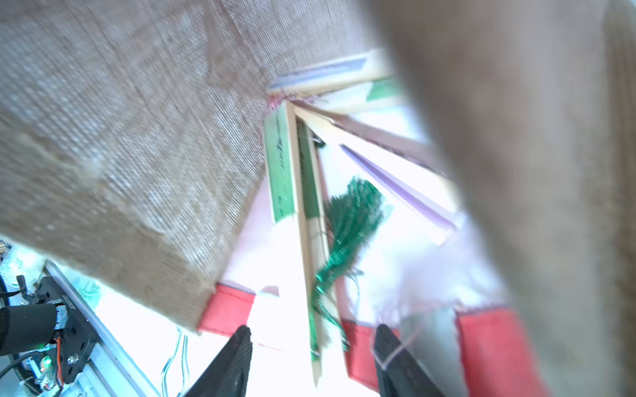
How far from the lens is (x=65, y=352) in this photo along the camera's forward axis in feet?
1.085

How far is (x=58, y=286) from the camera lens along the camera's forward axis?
38.8 cm

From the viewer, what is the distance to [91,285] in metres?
0.366

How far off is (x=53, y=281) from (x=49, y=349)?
0.120 meters

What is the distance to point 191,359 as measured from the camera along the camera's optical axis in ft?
0.880

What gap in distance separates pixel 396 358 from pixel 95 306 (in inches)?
18.78

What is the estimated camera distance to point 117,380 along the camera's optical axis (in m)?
0.305

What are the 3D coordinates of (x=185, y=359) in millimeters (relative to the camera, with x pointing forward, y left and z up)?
(271, 155, -175)

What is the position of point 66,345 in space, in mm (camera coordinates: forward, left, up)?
(335, 372, -196)

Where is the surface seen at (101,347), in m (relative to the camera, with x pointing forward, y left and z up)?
(0.330, 0.315, -0.196)

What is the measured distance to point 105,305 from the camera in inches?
13.59

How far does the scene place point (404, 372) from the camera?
0.068 m

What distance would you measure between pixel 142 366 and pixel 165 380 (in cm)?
4.8

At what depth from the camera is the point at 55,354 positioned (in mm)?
329

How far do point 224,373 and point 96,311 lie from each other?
434 mm

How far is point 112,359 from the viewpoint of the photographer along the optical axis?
0.317 m
